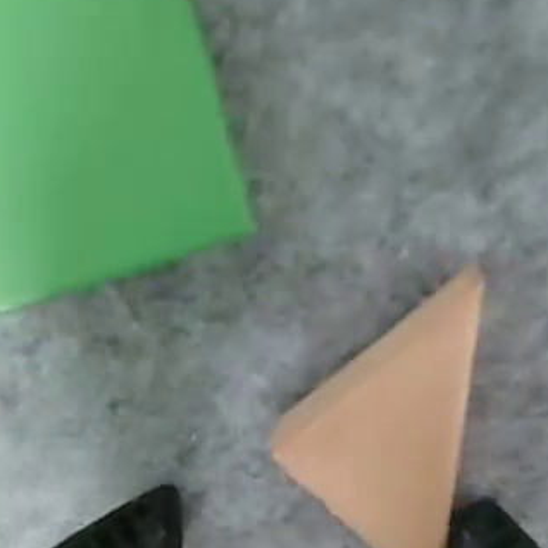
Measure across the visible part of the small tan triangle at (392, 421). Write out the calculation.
True span ≈ 2.4 cm
Opposite edges: (294, 404), (464, 434)
Apparent span = √((464 − 294)² + (434 − 404)²) = 173 px
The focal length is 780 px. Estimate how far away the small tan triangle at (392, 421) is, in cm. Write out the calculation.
Distance = focal length × true span ÷ apparent span = 780 × 2.4 ÷ 173 = 10.8 cm
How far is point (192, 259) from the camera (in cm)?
10.3
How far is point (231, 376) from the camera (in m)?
0.111
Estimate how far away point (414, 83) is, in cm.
9.2
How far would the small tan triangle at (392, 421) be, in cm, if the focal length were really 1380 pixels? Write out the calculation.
Distance = focal length × true span ÷ apparent span = 1380 × 2.4 ÷ 173 = 19.1 cm
